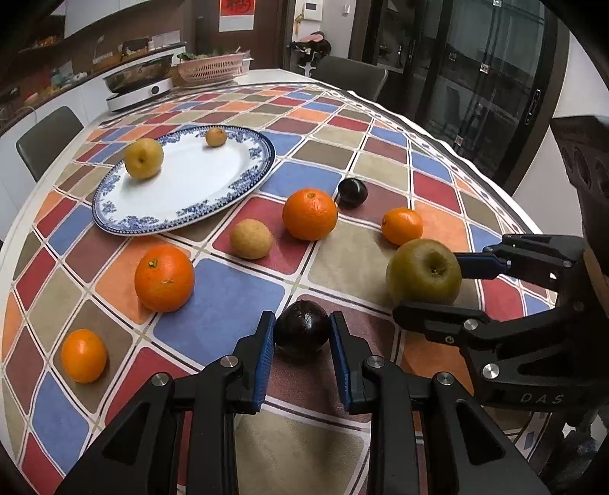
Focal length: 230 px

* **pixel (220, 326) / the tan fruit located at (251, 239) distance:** 6 centimeters.
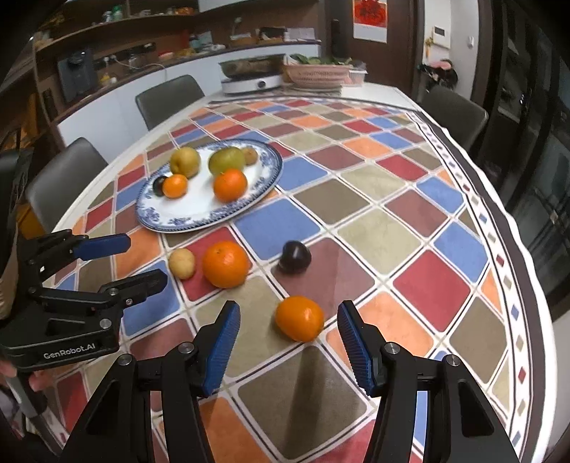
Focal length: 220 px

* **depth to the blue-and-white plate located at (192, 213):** 25 centimeters.
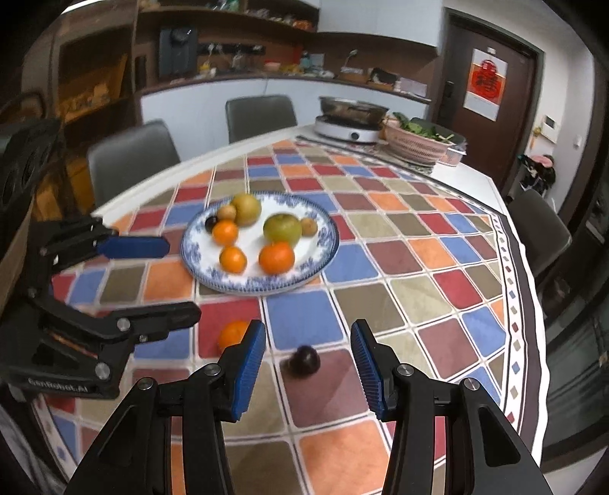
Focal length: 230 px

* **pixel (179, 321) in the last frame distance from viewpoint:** 11 centimeters.
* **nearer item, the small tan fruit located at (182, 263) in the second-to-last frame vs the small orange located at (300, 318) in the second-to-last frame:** The small orange.
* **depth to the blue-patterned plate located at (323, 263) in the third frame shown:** 28 centimeters.
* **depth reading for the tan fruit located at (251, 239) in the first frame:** 15 centimeters.
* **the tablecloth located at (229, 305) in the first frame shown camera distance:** 14 centimeters.
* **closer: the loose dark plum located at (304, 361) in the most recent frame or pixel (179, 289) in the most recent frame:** The loose dark plum located at (304, 361) in the most recent frame.
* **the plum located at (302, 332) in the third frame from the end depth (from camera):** 10 centimeters.
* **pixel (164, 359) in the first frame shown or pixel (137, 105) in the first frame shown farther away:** Pixel (137, 105) in the first frame shown.
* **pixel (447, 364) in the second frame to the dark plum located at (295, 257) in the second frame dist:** 13 centimeters.
